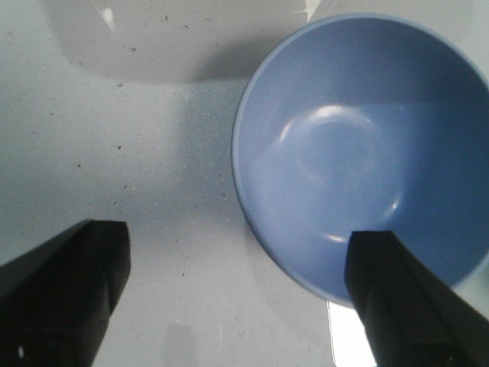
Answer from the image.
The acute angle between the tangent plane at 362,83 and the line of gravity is 33°.
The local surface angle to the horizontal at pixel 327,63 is 68°.
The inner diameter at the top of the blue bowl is 12.6 centimetres.
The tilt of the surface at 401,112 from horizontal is 49°.
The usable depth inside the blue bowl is 5.5 centimetres.
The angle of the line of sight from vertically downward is 8°.
